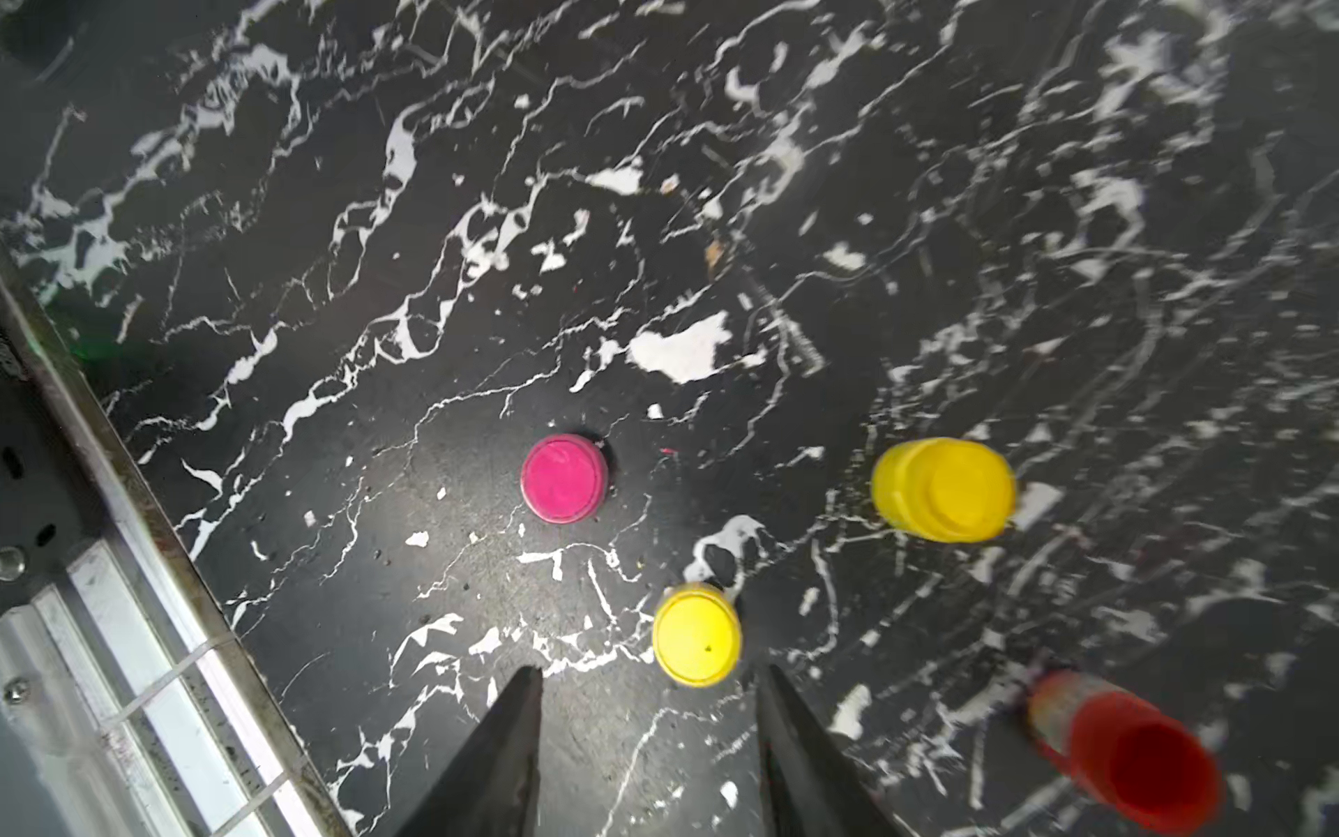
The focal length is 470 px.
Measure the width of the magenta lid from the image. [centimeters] Around 3.4 centimetres across.
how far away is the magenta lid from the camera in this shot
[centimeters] Somewhere near 18.0 centimetres.
